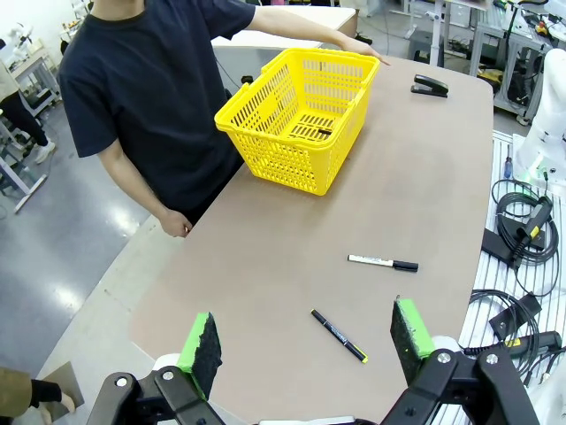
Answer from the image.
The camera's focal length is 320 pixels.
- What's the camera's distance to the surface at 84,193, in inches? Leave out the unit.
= 90.3
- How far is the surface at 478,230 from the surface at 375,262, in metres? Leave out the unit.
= 0.246
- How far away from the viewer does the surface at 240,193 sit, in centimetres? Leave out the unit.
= 74.7
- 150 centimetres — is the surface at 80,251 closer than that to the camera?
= No.
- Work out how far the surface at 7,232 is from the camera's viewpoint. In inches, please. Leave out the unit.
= 87.9
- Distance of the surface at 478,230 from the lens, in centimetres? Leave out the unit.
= 59.1
